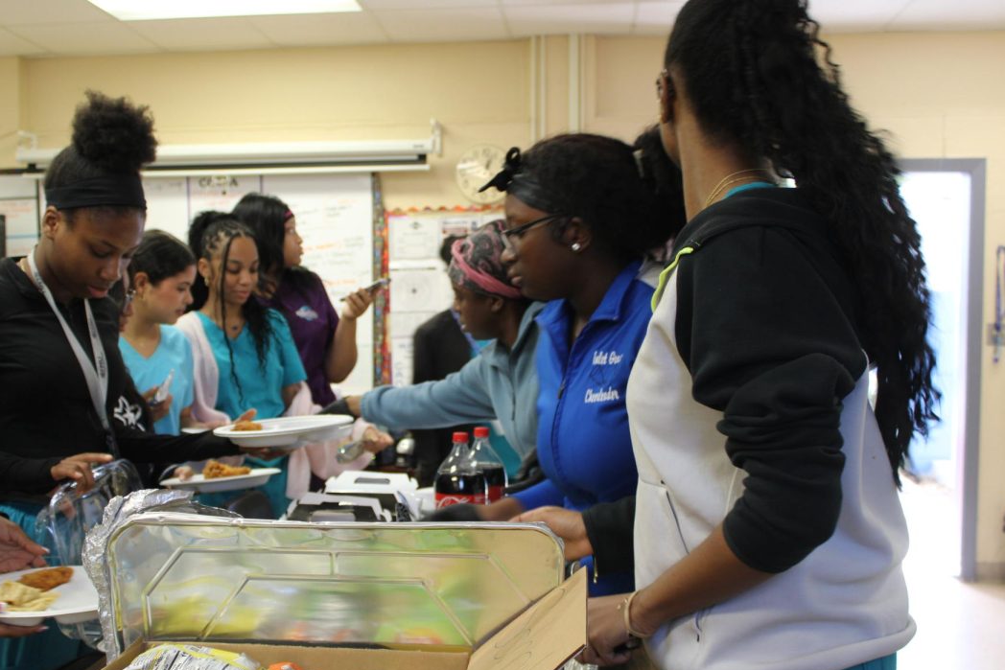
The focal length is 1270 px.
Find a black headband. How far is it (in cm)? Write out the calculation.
Pixel: (98, 194)
Endpoints: (45, 196), (144, 190)
Apparent span = sqrt((144 - 45)^2 + (196 - 190)^2) = 99 px
True span: about 16.9 cm
Depth = focal length * true span / apparent span = 1270 * 16.9 / 99 = 216.8 cm
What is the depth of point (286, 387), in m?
3.25
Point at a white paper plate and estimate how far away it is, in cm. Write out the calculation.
Pixel: (290, 431)
Endpoints: (215, 433), (351, 425)
Apparent span = sqrt((351 - 215)^2 + (433 - 425)^2) = 136 px
True span: about 26.7 cm
Depth = focal length * true span / apparent span = 1270 * 26.7 / 136 = 249.3 cm
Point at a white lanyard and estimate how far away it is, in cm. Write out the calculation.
Pixel: (86, 368)
Endpoints: (34, 251), (114, 446)
Apparent span = sqrt((114 - 34)^2 + (446 - 251)^2) = 211 px
True span: about 36.6 cm
Depth = focal length * true span / apparent span = 1270 * 36.6 / 211 = 220.3 cm
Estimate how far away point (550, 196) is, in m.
1.92
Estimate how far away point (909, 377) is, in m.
1.43
